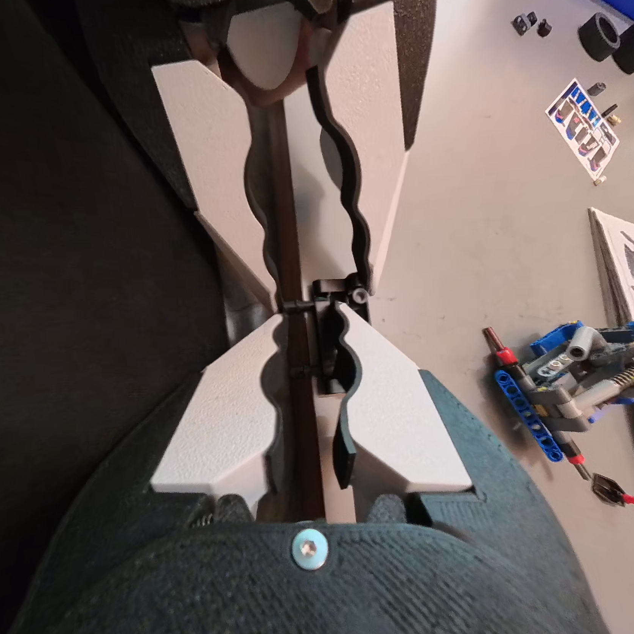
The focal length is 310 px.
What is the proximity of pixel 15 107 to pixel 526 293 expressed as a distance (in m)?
0.268

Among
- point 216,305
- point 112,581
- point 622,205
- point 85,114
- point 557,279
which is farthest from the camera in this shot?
point 622,205

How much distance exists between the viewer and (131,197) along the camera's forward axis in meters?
0.110

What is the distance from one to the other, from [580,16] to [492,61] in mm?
197

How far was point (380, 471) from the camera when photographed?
0.065 m

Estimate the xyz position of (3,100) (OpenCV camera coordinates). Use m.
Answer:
(-0.078, -0.053, 0.077)

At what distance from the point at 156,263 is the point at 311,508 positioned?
12.3 centimetres

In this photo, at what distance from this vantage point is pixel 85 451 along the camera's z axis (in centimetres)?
7.5

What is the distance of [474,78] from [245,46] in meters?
0.230

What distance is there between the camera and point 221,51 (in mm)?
120

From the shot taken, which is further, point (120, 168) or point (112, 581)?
point (120, 168)

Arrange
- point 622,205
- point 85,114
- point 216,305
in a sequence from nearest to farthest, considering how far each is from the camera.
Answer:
point 85,114 → point 216,305 → point 622,205

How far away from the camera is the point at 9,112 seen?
7.8 centimetres

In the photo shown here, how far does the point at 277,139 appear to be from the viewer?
0.589 feet

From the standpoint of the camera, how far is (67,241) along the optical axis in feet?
0.285

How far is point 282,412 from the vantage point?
14.3 cm

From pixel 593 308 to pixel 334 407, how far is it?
23.8cm

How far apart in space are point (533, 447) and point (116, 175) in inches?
10.08

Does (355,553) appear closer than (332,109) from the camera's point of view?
Yes

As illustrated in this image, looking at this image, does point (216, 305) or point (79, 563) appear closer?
point (79, 563)

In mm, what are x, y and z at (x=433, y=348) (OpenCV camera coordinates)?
(67, 20, 179)

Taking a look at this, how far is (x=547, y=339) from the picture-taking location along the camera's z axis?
7.74 inches

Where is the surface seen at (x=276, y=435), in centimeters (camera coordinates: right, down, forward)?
(-1.0, 2.9, 7.1)
